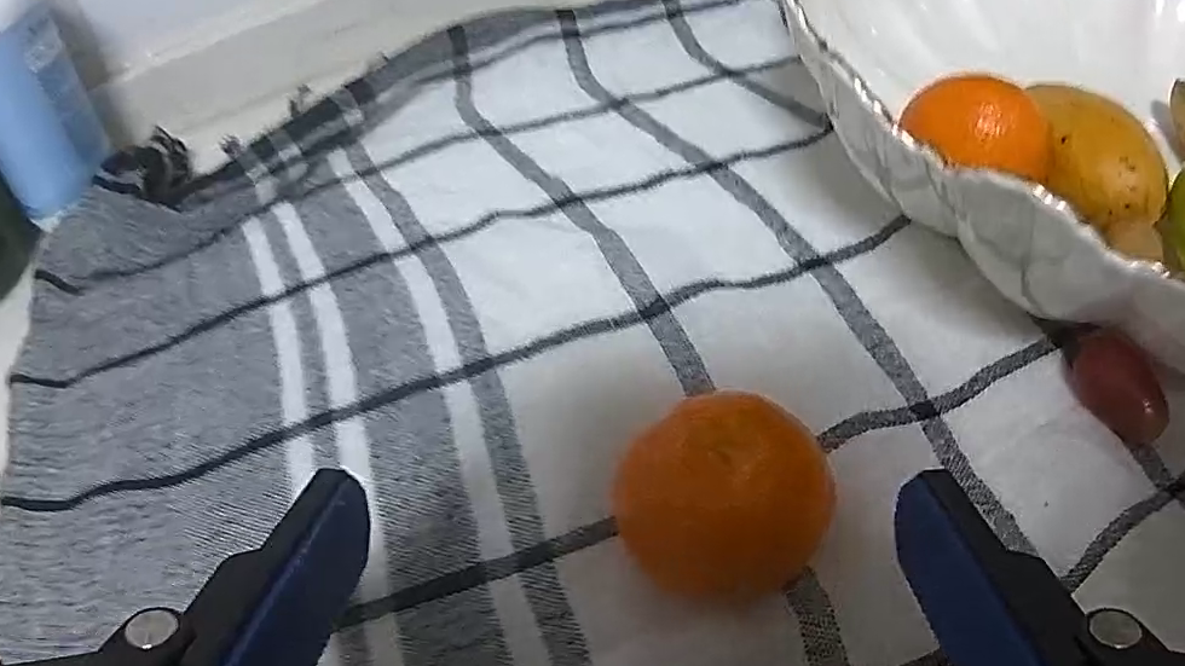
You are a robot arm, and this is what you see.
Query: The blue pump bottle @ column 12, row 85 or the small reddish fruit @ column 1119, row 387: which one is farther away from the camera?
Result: The blue pump bottle, I'd say.
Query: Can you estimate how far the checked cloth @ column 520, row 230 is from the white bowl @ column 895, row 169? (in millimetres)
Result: Estimated: 127 mm.
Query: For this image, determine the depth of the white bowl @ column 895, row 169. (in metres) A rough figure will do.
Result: Estimated at 0.18 m.
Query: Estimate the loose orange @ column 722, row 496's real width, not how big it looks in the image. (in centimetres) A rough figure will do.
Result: Approximately 5 cm.
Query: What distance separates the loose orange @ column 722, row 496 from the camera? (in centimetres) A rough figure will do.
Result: The depth is 14 cm.
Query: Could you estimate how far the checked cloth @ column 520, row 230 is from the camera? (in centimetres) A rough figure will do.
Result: 25 cm or so.
